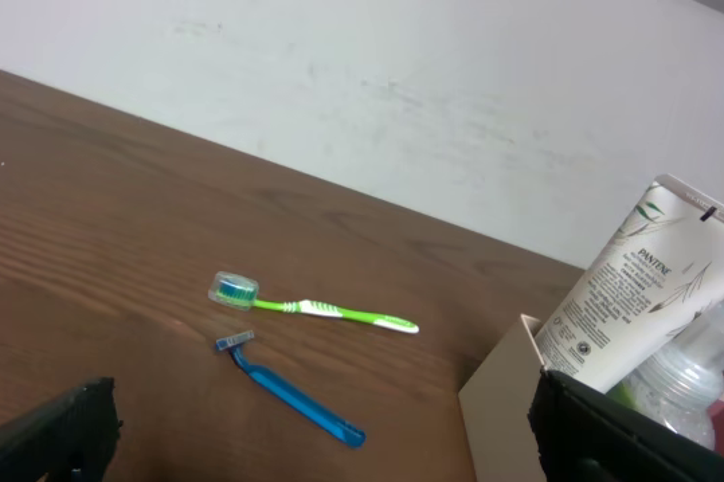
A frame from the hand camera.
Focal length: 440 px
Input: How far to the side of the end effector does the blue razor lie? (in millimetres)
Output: Right by 12 millimeters.
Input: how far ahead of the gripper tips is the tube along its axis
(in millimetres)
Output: 129 millimeters.
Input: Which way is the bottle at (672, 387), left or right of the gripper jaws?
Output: Right.
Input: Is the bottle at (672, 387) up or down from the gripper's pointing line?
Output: Down.
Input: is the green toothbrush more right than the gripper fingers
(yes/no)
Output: No.
